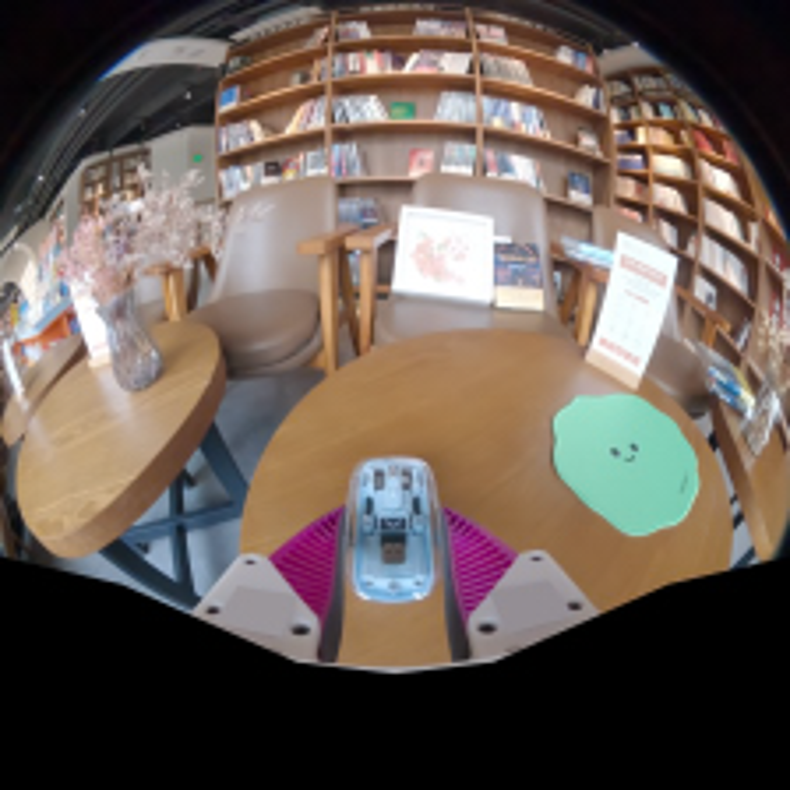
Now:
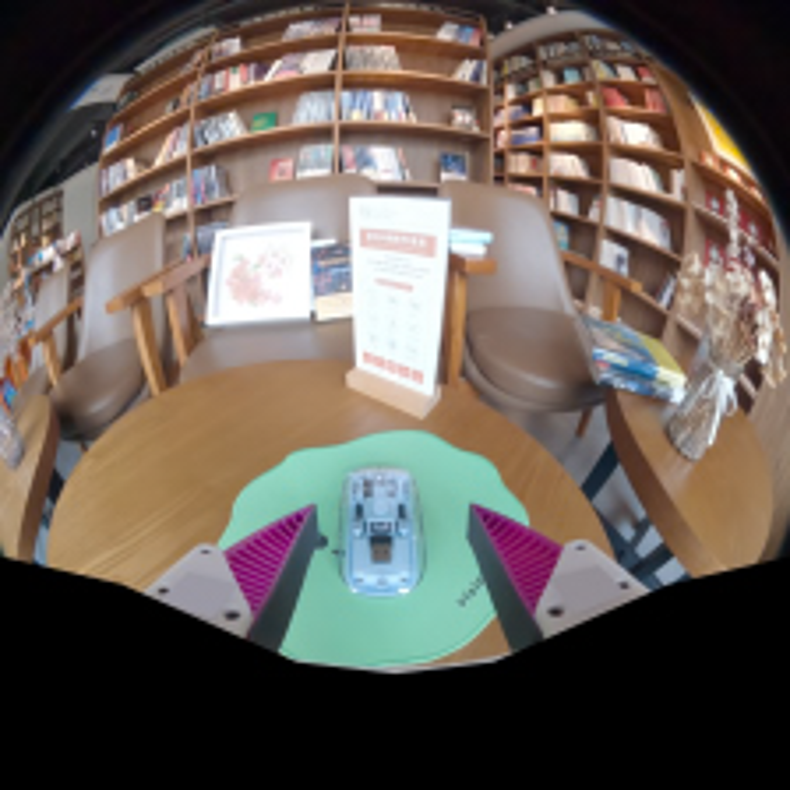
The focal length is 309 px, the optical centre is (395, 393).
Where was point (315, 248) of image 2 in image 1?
[496, 243]
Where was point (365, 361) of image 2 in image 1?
[599, 344]
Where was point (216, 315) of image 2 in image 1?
[401, 283]
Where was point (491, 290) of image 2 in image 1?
hidden
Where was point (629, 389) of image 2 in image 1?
[726, 400]
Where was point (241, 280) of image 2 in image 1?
[426, 256]
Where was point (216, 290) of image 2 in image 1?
[402, 261]
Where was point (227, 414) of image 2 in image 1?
[504, 361]
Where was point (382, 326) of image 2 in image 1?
[621, 321]
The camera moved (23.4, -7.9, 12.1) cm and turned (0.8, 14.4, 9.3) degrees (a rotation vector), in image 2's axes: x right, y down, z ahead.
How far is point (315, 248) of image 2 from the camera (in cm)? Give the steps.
Match in image 1: (496, 243)
Lens distortion: too large to triangulate
Depth ≈ 75.9 cm
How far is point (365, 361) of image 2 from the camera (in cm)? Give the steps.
Match in image 1: (599, 344)
Lens distortion: too large to triangulate
Depth ≈ 35.9 cm
